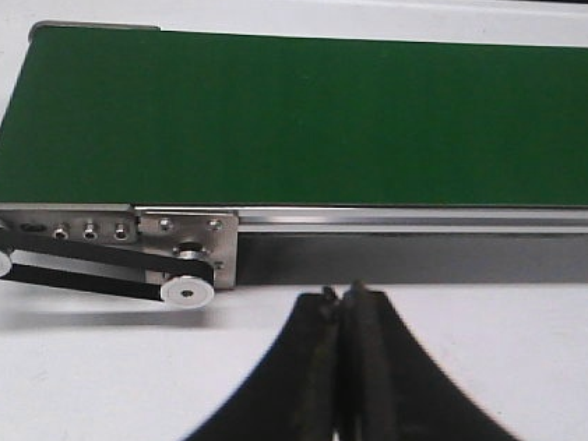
The distance between the lens and the spot at pixel <398, 440> is 7 centimetres.
Depth-wise, of the spot at pixel <217, 182> and the spot at pixel <197, 11>, the nearer is the spot at pixel <217, 182>.
The estimated depth of the spot at pixel <363, 337> from the camera is 10 centimetres.
The image puts the spot at pixel <98, 383> at a depth of 36 centimetres.
Along the camera's viewing axis, the spot at pixel <580, 300> is 42 centimetres out.
The spot at pixel <30, 410> sits 35 centimetres from the camera.
